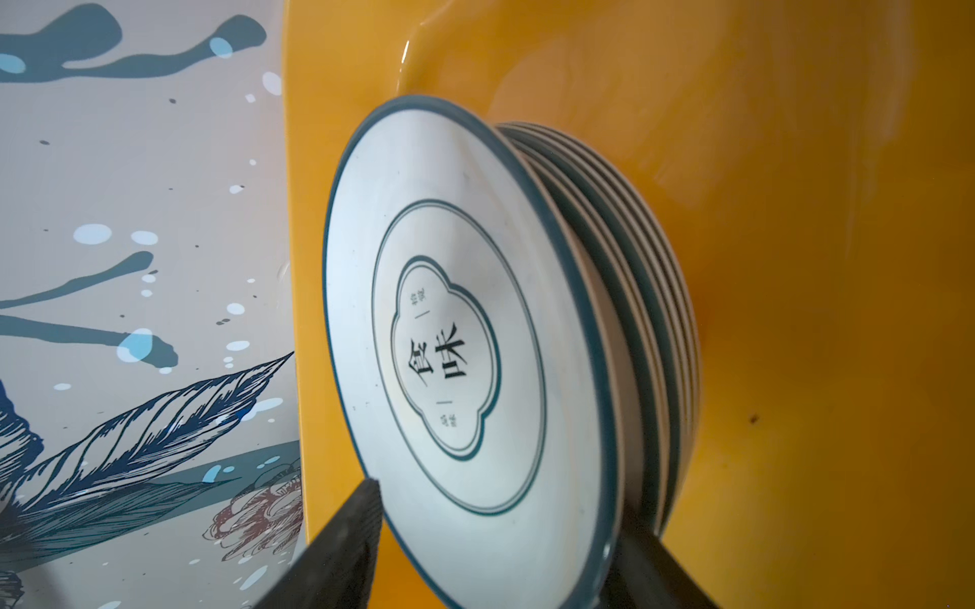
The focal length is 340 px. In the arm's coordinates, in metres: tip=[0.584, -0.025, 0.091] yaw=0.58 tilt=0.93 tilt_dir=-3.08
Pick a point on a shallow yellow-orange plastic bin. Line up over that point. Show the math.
Shallow yellow-orange plastic bin: at (783, 121)
Where the gripper would land: (521, 473)
Gap right in the image ≈ 0.051 m
Gap up in the image ≈ 0.096 m
Image right, in the arm's axes = (cos(yaw), sin(yaw)) = (cos(0.58), sin(0.58)) = (0.836, 0.548)
Image up, in the arm's axes = (-sin(yaw), cos(yaw)) = (-0.548, 0.836)
Move = gap right × image right + gap up × image up = 0.051 × (0.836, 0.548) + 0.096 × (-0.548, 0.836) = (-0.010, 0.108) m
Goal = tip + move = (0.584, -0.025) + (-0.010, 0.108) = (0.574, 0.083) m
Distance to move = √((-0.010)² + 0.108²) = 0.108 m
Already lined up (within 0.02 m)? 0.108 ≥ 0.02, so no
